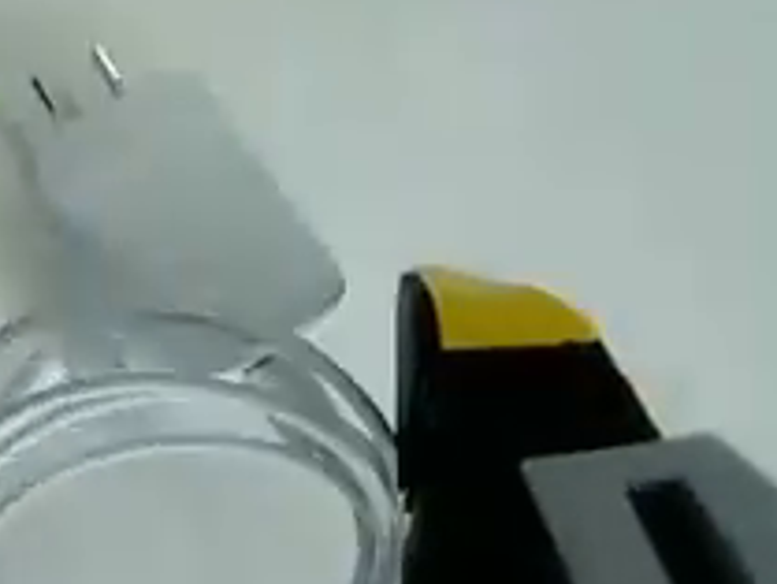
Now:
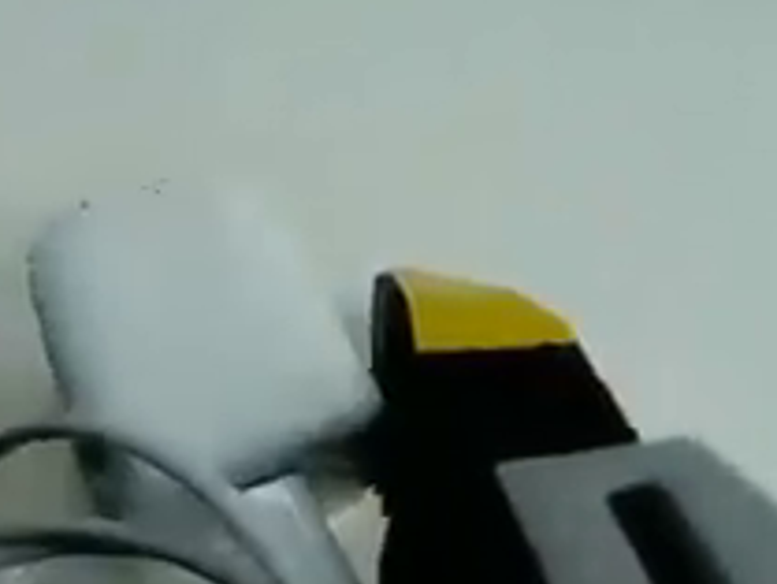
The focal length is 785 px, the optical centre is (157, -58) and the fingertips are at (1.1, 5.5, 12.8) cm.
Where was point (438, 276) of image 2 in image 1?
[465, 275]
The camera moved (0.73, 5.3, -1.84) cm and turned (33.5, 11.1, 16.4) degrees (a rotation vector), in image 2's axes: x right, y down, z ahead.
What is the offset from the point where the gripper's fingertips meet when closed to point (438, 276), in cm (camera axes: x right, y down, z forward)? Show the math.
Match in image 1: (465, 275)
Lens distortion: large, but it has little effect on this depth
Without the rotation = (465, 275) rotated by (-33.5, -11.1, -16.4) degrees = (612, 863)
Parallax in y = 863 - 276 = 587 px
Pixels from centre = 863 - (-58) = 921 px
Depth = (focal length * move down - pixels from centre * move ahead) / parallax = (785 * 5.3 - 921 * (-1.84)) / 587 = (4160.5 - (-1694.64)) / 587 = 5855.14 / 587 = 10.0 cm
Right of the camera ≈ 4.0 cm
Down from the camera ≈ 4.8 cm
From the fingertips = (right, down, depth) - fingertips = (4.0, 4.8, 10.0) - (1.1, 5.5, 12.8) = (2.9, -0.7, -2.8) cm
If I closed now, would that point be between the fingertips? maybe
